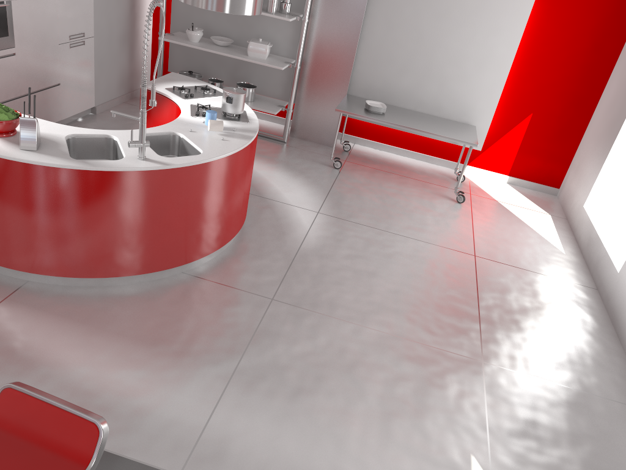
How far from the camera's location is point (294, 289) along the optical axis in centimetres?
399

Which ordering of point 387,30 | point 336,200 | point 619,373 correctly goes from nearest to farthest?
point 619,373 < point 336,200 < point 387,30

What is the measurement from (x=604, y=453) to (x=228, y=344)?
2.31m

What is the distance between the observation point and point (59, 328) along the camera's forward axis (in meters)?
3.20

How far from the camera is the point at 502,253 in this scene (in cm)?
512

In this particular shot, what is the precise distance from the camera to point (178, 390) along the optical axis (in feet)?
9.73

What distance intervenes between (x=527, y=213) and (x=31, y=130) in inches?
197

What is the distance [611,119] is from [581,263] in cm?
161

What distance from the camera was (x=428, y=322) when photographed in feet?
12.9

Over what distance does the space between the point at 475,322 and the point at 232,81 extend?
4.32m

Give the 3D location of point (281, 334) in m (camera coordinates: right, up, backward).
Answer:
(-0.20, -0.65, -3.53)

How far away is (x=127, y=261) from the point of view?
3.54 metres

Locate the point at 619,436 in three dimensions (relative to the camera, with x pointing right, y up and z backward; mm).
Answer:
(1864, -1224, -3295)

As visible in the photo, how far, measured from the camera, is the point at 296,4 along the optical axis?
6160mm

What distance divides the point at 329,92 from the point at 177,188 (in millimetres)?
3464

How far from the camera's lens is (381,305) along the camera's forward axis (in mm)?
4021

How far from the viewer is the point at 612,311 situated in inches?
175

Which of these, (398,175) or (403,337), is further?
(398,175)

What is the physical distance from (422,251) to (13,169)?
3.26 metres

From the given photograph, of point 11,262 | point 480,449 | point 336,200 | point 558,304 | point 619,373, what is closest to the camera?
point 480,449

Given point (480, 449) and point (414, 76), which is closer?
point (480, 449)

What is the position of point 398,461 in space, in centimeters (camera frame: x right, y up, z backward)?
(45, -118, -283)

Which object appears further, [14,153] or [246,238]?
[246,238]
